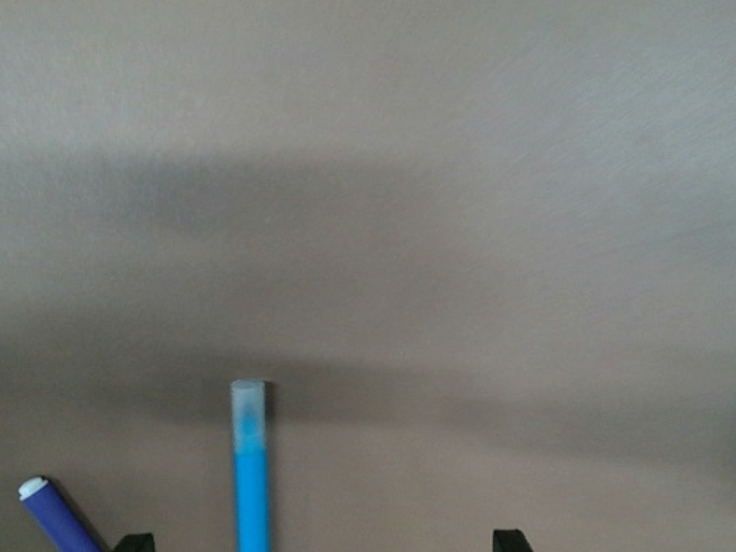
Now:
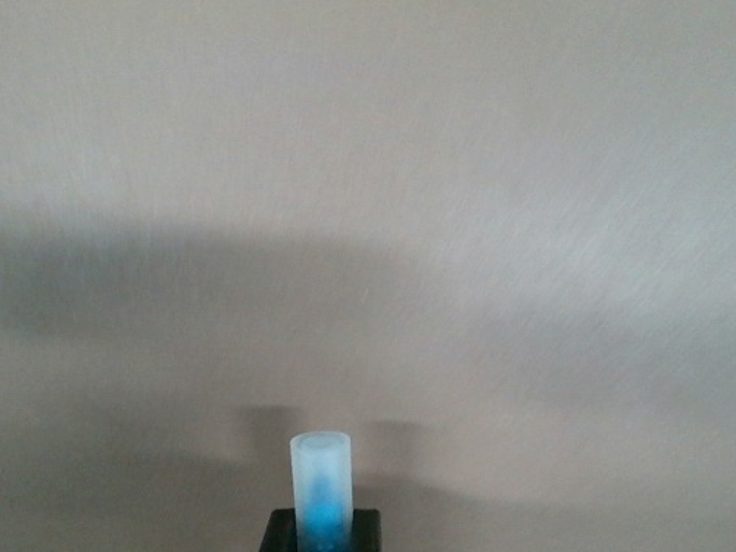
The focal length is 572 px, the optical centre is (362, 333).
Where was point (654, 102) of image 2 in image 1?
[453, 55]
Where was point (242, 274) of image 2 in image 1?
[184, 212]
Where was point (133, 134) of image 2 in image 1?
[99, 123]
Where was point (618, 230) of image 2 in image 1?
[437, 154]
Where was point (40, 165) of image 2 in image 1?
[44, 151]
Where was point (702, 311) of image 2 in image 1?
[505, 207]
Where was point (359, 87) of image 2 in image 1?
[242, 71]
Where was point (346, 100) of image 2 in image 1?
[235, 82]
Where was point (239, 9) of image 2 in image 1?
[153, 24]
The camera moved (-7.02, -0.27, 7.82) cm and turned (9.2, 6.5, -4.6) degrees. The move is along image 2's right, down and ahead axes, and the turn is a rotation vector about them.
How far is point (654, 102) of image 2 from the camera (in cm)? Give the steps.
Match in image 1: (453, 55)
Lens distortion: small
Corrected for the turn = (453, 55) rotated by (-9.2, -6.5, 4.6) degrees = (401, 169)
Parallax in x = 401 - 654 = -253 px
Pixels from centre = 401 - 362 = 39 px
Depth = (focal length × move right - pixels from centre × move ahead) / parallax = (572 × (-7.02) - 39 × 7.82) / (-253) = (-4015.44 - 304.98) / (-253) = -4320.42 / (-253) = 17.1 cm
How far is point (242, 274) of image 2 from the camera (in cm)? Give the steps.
Match in image 1: (184, 212)
Lens distortion: small
Corrected for the turn = (184, 212) rotated by (-9.2, -6.5, 4.6) degrees = (122, 286)
Parallax in x = 122 - 242 = -120 px
Pixels from centre = 122 - 362 = -240 px
Depth = (focal length × move right - pixels from centre × move ahead) / parallax = (572 × (-7.02) - (-240) × 7.82) / (-120) = (-4015.44 - (-1876.8)) / (-120) = -2138.64 / (-120) = 17.8 cm
